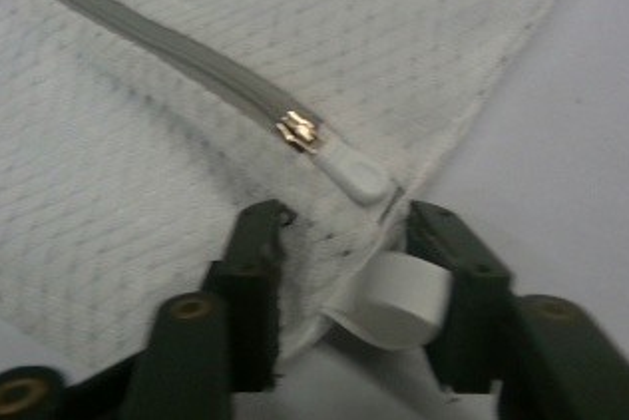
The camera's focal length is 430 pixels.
**Suppose the camera were aimed squarely at the white loop tag at pixel (397, 299). Which way, left or right, should it pan to center the brass slider? Format: JSON**
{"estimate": "left"}

**Pulling a blind down over this picture from the top, which disappears first: the white loop tag at pixel (397, 299) or the brass slider? Format: JSON**
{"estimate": "the brass slider"}

**Suppose someone exchanges the positions of the brass slider and the white loop tag at pixel (397, 299); where would the white loop tag at pixel (397, 299) sit relative to the brass slider in the photo, left or right? Format: JSON**
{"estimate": "left"}

